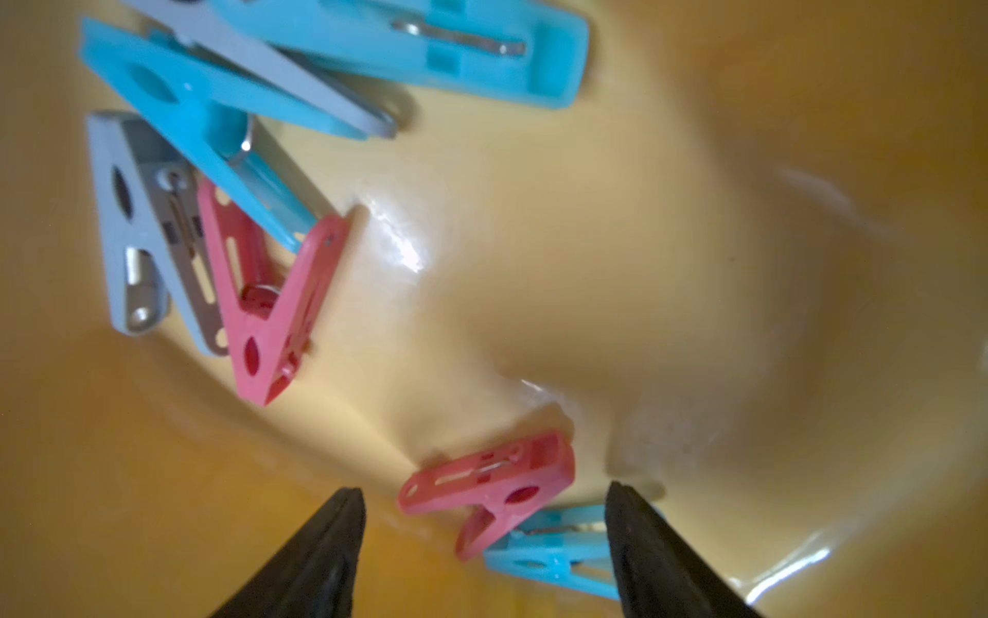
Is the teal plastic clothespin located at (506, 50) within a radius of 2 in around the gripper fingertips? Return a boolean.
False
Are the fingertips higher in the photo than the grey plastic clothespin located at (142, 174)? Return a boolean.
False
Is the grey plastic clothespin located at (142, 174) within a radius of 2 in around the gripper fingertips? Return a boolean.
False
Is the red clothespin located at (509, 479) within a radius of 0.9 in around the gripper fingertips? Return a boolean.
True
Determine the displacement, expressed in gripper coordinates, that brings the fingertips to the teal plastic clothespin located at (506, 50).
Right by 0.1 in, up by 3.8 in and forward by 0.3 in
